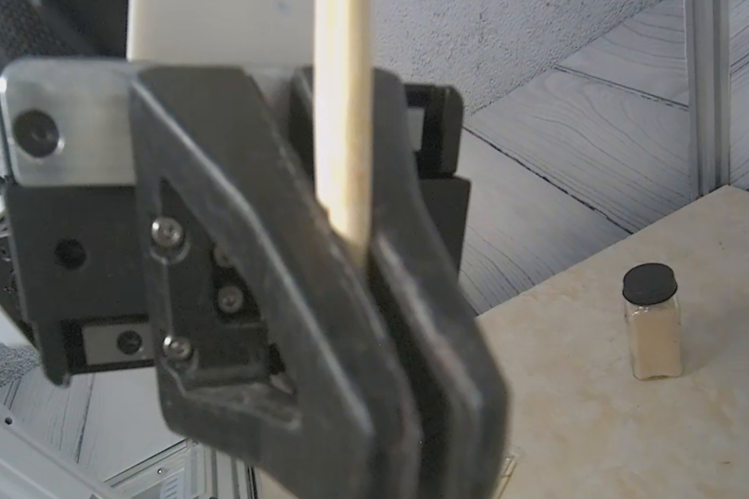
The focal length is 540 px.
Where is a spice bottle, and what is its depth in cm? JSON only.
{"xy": [649, 288], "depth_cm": 48.3}
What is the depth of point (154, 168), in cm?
9.1
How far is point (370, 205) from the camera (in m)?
0.07
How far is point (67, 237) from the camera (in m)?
0.11
